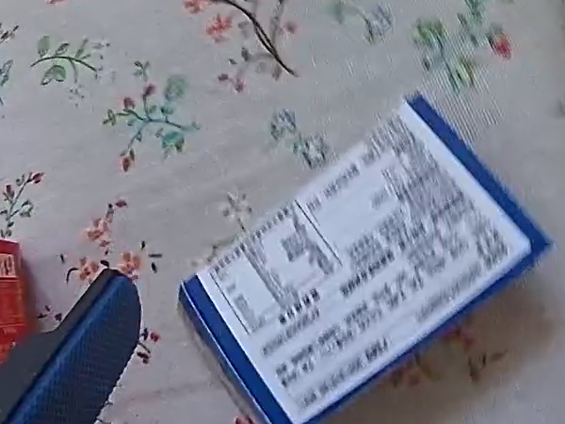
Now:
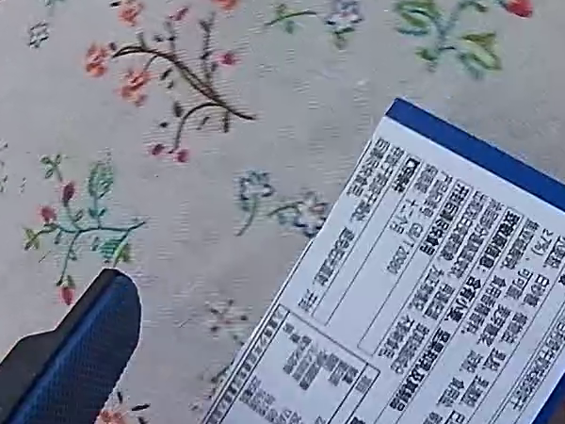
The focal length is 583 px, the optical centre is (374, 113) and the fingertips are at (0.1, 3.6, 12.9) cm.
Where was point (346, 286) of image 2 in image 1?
[340, 202]
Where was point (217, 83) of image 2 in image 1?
[278, 43]
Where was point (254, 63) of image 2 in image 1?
[308, 36]
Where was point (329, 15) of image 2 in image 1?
[369, 17]
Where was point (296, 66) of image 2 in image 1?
[335, 47]
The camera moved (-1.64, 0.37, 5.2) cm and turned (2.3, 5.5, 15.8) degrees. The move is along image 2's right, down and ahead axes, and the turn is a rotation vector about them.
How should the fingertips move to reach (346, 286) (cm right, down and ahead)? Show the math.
In image 1: (340, 202)
Lens distortion: small
Without the rotation = (340, 202) rotated by (-2.3, -5.5, -15.8) degrees = (313, 240)
Disparity in y = 240 - 286 = -46 px
Pixels from centre = 240 - 113 = 127 px
Depth = (focal length * move down - pixels from centre * move ahead) / disparity = (583 * 0.37 - 127 * 5.2) / (-46) = (215.71 - 660.4) / (-46) = -444.69 / (-46) = 9.7 cm
Right of the camera = (x - centre x) * depth / focal length = (346 - 374) * 9.7 / 583 = -0.5 cm
Down from the camera = (y - centre y) * depth / focal length = (286 - 113) * 9.7 / 583 = 2.9 cm
From the fingertips = (right, down, depth) - fingertips = (-0.5, 2.9, 9.7) - (0.1, 3.6, 12.9) = (-0.6, -0.7, -3.2) cm
Between the fingers? maybe
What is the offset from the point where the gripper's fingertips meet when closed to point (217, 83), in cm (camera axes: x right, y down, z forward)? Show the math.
In image 1: (278, 43)
Lens distortion: small
Without the rotation = (278, 43) rotated by (-2.3, -5.5, -15.8) degrees = (208, 102)
Disparity in y = 102 - 83 = 19 px
Pixels from centre = 102 - 113 = -11 px
Depth = (focal length * move down - pixels from centre * move ahead) / disparity = (583 * 0.37 - (-11) * 5.2) / 19 = (215.71 - (-57.2)) / 19 = 272.91 / 19 = 14.4 cm
Right of the camera = (x - centre x) * depth / focal length = (217 - 374) * 14.4 / 583 = -3.9 cm
Down from the camera = (y - centre y) * depth / focal length = (83 - 113) * 14.4 / 583 = -0.7 cm
From the fingertips = (right, down, depth) - fingertips = (-3.9, -0.7, 14.4) - (0.1, 3.6, 12.9) = (-4.0, -4.3, 1.5) cm
Between the fingers? no
